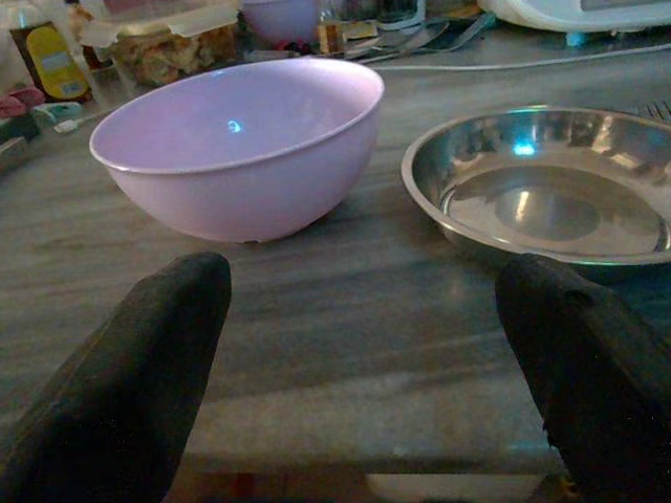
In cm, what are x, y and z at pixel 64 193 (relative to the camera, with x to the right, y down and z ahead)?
(-19.9, -4.8, 30.6)

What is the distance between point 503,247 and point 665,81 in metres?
0.285

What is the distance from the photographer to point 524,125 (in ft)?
0.782

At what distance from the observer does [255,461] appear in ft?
0.458

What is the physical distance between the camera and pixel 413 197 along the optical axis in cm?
18.1

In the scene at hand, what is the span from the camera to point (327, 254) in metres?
0.210

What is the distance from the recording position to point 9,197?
1.027 ft

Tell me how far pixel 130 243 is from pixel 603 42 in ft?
1.494

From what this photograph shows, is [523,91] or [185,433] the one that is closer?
[185,433]

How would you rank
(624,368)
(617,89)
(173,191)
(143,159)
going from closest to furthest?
(624,368)
(173,191)
(143,159)
(617,89)

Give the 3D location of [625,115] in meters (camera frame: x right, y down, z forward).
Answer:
(0.149, -0.074, 0.217)

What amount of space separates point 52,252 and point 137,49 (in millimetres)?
321

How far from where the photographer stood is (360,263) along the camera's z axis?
0.202 m

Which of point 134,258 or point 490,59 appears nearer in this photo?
point 134,258

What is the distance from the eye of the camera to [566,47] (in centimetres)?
40.5

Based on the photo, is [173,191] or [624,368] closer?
[624,368]

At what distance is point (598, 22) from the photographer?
400mm

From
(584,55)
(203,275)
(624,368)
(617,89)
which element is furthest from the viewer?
(584,55)

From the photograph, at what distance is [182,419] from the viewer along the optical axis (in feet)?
0.243

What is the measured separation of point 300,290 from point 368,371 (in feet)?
0.175

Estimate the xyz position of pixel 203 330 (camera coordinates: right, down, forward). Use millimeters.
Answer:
(-27, 14, 84)

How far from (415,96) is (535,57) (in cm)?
13.8

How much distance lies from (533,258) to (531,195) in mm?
141
